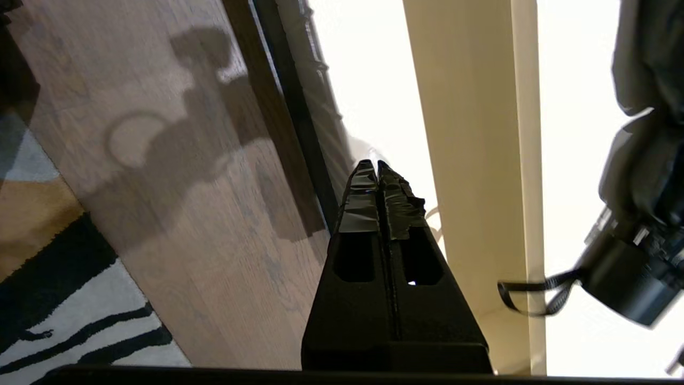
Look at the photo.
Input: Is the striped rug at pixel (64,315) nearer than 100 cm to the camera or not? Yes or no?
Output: yes
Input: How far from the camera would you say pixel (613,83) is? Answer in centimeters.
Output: In camera coordinates, pixel (613,83) has a depth of 16.6 cm.
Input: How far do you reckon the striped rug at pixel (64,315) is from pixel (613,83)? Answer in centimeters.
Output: Measured point to point, the striped rug at pixel (64,315) and pixel (613,83) are 79.4 cm apart.
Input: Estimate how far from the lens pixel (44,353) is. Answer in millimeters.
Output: The depth of pixel (44,353) is 610 mm.
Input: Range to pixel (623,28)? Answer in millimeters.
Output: The camera is separated from pixel (623,28) by 155 mm.
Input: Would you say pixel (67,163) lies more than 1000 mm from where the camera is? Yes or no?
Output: no
